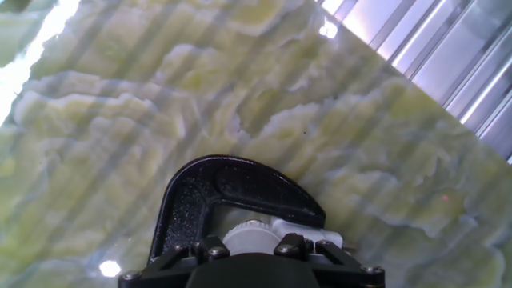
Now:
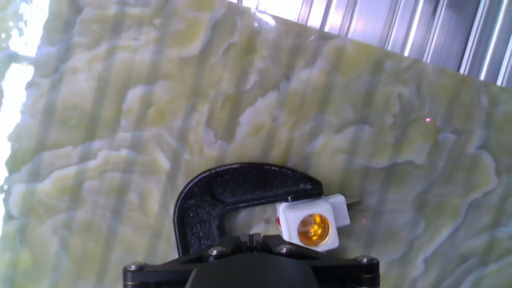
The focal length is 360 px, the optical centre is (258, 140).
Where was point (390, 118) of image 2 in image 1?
[421, 178]
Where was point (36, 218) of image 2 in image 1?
[35, 131]
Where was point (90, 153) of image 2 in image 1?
[113, 90]
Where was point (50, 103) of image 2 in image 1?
[95, 26]
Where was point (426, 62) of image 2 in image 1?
[479, 137]
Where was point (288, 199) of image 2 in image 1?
[286, 217]
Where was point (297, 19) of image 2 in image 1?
[369, 42]
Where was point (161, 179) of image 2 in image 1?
[170, 145]
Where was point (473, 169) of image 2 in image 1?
[481, 263]
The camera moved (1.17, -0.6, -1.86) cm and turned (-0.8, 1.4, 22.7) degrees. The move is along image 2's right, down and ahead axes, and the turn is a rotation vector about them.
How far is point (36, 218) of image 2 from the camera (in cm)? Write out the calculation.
Match in image 1: (35, 131)
Lens distortion: small
Corrected for the turn = (35, 131) rotated by (0.8, -1.4, -22.7) degrees = (36, 216)
Disparity in y = 216 - 218 = -2 px, too small to triangulate
Estimated depth ~ 32.8 cm
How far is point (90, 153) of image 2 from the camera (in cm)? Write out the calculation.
Match in image 1: (113, 90)
Lens distortion: small
Corrected for the turn = (113, 90) rotated by (0.8, -1.4, -22.7) degrees = (94, 147)
Disparity in y = 147 - 153 = -6 px, too small to triangulate
Estimated depth ~ 32.7 cm
